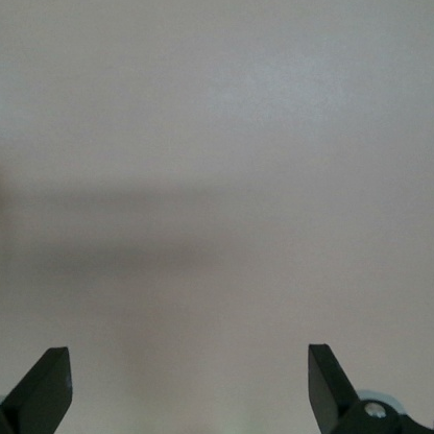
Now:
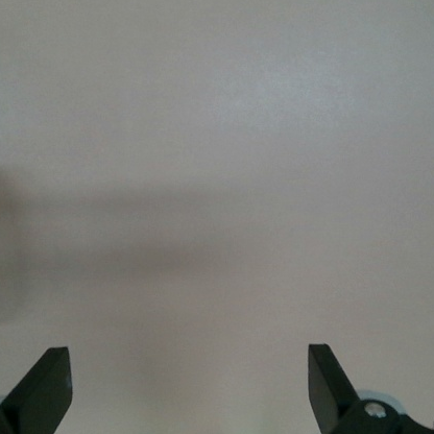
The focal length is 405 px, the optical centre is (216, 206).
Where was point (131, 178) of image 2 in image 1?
[120, 170]
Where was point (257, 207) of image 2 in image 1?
[245, 200]
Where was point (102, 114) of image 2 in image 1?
[91, 104]
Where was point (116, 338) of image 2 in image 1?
[103, 329]
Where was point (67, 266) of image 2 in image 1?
[54, 257]
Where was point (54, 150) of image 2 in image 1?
[43, 140]
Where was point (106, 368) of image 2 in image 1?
[93, 359]
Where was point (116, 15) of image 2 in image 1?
[105, 5]
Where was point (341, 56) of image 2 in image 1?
[331, 50]
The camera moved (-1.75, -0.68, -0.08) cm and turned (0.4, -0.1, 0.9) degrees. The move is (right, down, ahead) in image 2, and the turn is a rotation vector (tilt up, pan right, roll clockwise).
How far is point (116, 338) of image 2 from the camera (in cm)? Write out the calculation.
Same point in image 1: (103, 329)
Lens distortion: small
Corrected for the turn = (103, 329) rotated by (-0.4, 0.1, -0.9) degrees = (105, 334)
Shift in x = 105 - 116 = -11 px
Pixels from centre = 105 - 216 = -111 px
Depth = (focal length * move right - pixels from centre * move ahead) / shift = (405 * (-1.75) - (-111) * (-0.08)) / (-11) = (-708.75 - 8.88) / (-11) = -717.63 / (-11) = 65.2 cm
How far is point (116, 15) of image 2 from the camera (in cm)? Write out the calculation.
Same point in image 1: (105, 5)
Lens distortion: small
Corrected for the turn = (105, 5) rotated by (-0.4, 0.1, -0.9) degrees = (103, 10)
Shift in x = 103 - 116 = -13 px
Pixels from centre = 103 - 216 = -113 px
Depth = (focal length * move right - pixels from centre * move ahead) / shift = (405 * (-1.75) - (-113) * (-0.08)) / (-13) = (-708.75 - 9.04) / (-13) = -717.79 / (-13) = 55.2 cm
